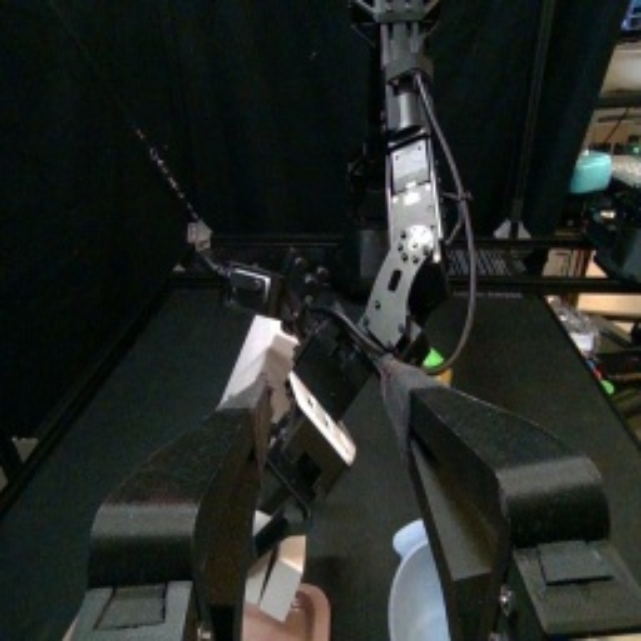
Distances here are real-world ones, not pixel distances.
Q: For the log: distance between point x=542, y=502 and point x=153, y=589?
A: That's roughly 7.1 centimeters.
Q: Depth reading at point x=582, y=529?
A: It's roughly 7.2 centimeters from the lens.
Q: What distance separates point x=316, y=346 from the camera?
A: The camera is 31.0 centimeters from point x=316, y=346.
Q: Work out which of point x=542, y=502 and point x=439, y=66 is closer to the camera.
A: Point x=542, y=502, it seems.
